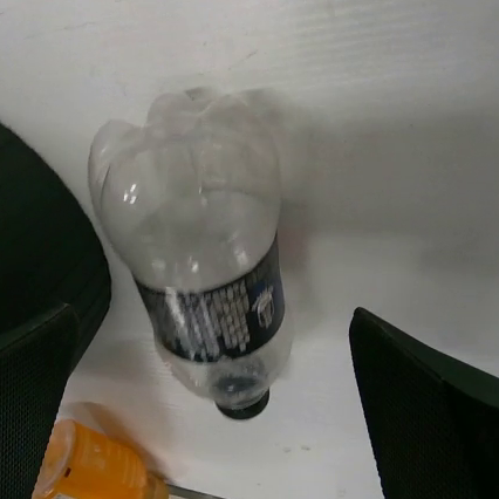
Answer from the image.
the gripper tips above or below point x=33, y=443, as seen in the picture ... above
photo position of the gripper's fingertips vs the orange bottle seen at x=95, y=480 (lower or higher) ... higher
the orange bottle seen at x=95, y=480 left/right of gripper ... left
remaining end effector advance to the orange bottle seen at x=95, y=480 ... 0.7 cm
